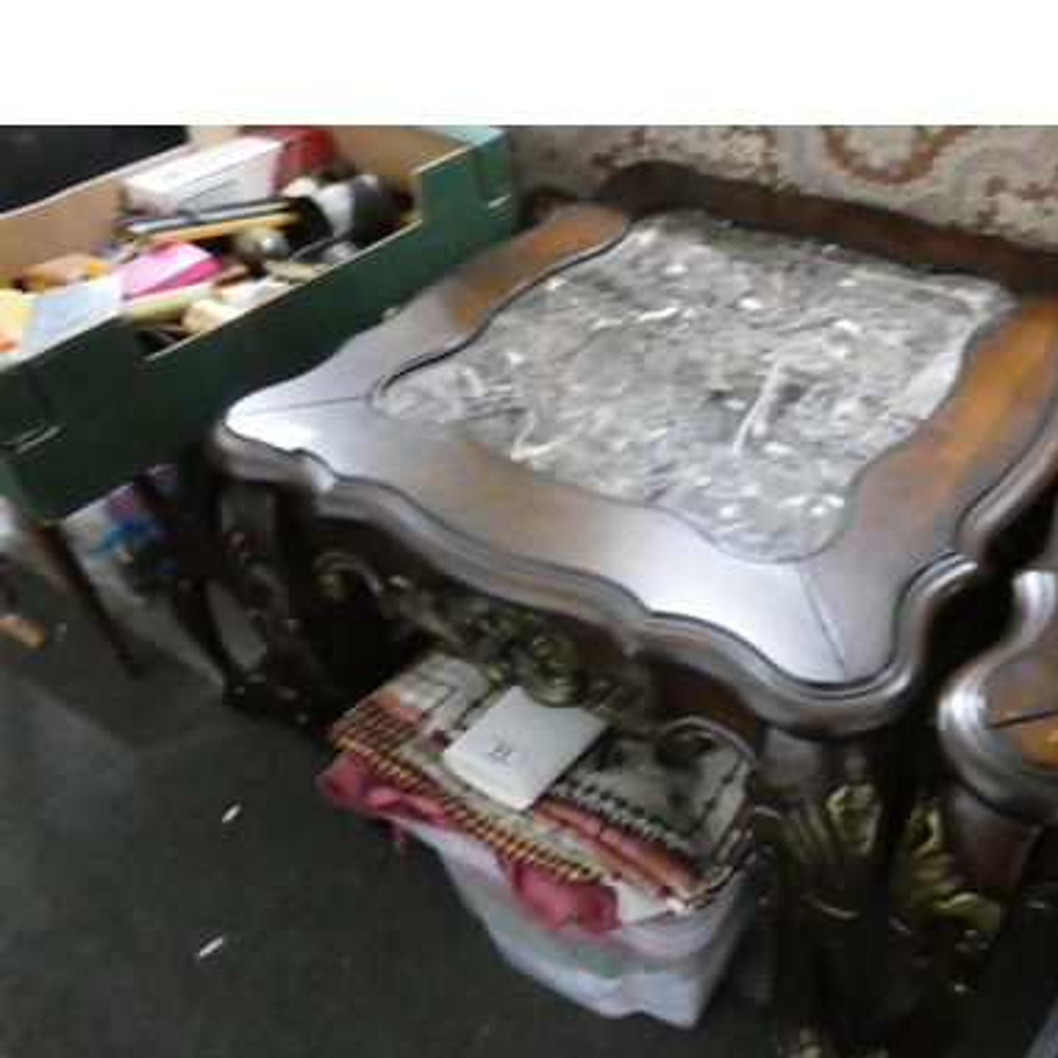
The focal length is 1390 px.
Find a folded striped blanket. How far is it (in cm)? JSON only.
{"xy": [576, 828], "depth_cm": 132.5}
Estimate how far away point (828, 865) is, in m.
1.12
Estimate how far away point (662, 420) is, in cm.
128.6
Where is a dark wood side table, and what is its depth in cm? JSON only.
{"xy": [687, 492], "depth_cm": 120.7}
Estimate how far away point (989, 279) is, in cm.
141.7
